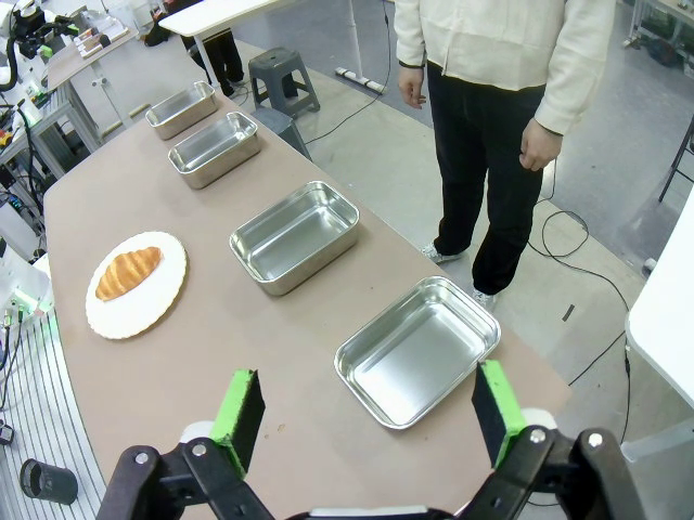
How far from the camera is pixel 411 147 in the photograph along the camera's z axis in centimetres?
211.1

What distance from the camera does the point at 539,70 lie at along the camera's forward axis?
0.645m

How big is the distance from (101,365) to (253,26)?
4257 mm

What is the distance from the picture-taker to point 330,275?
0.586 meters

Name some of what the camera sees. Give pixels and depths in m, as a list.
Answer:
- bread [128, 272]: 0.615 m

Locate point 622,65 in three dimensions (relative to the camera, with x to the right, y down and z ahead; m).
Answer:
(2.344, -1.729, 2.413)

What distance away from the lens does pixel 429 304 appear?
0.512 m

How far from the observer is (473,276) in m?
1.438

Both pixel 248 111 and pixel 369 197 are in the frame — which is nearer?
pixel 369 197

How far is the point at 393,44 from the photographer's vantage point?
2.841 metres

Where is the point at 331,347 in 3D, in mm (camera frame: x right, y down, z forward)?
(-22, 106, 521)

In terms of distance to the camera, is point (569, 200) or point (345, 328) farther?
point (569, 200)

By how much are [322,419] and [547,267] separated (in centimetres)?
139.0

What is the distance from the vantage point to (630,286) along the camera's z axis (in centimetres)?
139.4

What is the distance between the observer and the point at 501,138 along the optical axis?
33.40 inches

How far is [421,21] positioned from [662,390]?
1546 mm

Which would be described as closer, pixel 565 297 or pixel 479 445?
pixel 479 445

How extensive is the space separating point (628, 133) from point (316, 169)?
7.557 ft
